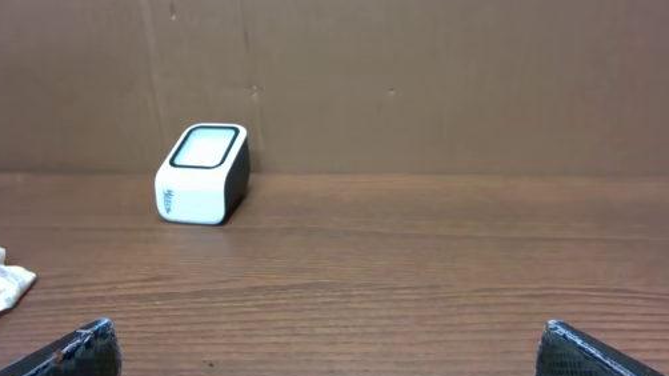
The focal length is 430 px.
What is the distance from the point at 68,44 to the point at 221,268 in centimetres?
41.9

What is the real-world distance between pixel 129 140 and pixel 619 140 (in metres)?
0.700

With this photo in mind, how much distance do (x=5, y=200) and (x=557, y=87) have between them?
0.764 m

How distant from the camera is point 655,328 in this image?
13.50 inches

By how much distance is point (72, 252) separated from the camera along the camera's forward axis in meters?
0.464

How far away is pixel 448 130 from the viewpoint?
601 mm

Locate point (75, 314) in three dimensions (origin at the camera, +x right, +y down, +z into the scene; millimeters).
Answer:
(-228, 111, 374)

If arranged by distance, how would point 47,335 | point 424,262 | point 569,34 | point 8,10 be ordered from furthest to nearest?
point 8,10 > point 569,34 > point 424,262 > point 47,335

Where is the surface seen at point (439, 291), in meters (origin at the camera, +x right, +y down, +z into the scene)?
(0.094, 0.093, 0.391)

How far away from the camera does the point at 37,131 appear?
0.659 metres

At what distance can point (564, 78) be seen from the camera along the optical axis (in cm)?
55.8

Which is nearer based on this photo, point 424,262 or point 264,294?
point 264,294

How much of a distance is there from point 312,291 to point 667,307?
30.0 cm

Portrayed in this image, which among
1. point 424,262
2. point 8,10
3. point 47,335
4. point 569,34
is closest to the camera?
point 47,335

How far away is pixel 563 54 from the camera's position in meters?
0.545

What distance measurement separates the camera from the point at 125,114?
2.077 feet

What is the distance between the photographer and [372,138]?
0.615 metres

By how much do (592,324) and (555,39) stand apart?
1.174ft

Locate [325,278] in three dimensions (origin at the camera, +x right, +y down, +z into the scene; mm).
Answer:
(-8, 85, 412)

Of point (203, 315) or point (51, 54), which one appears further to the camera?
point (51, 54)

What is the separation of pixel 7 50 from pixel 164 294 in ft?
1.575

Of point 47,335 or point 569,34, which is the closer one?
point 47,335

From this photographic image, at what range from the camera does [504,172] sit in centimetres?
62.1
